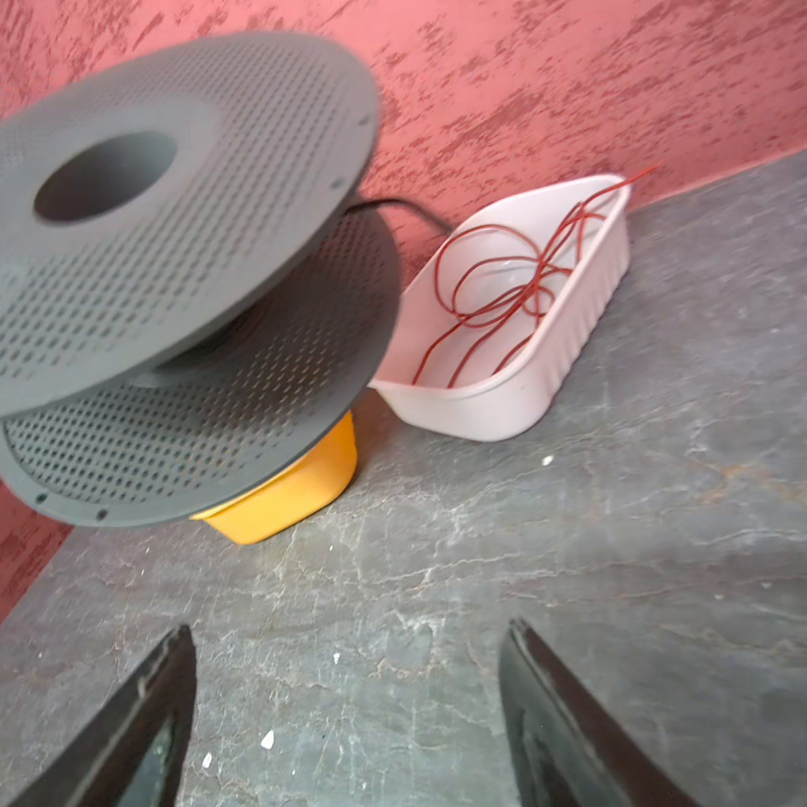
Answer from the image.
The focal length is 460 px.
Suppose a hand presses on the camera-view left side of the perforated flange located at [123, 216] and shoves it sideways; will the perforated flange go toward the gripper or away from the gripper? toward the gripper
The perforated flange never gets reached by a sideways scan starting at the image centre if the scan goes which way, left or right? right
